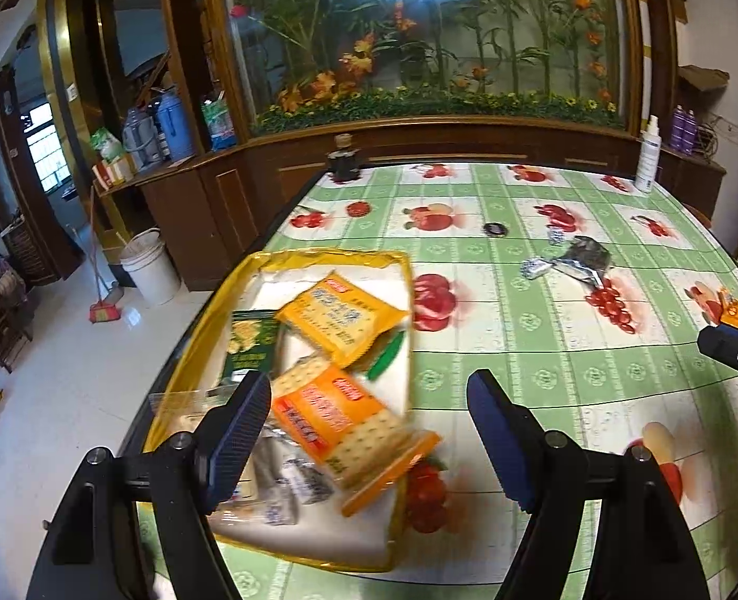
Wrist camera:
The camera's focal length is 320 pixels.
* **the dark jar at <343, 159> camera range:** 59.9 centimetres.
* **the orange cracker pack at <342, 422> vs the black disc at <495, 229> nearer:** The orange cracker pack.
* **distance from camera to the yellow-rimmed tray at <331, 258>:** 35.8 centimetres.
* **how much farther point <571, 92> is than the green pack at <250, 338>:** 70.1 centimetres.
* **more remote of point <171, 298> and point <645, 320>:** Point <171, 298>.
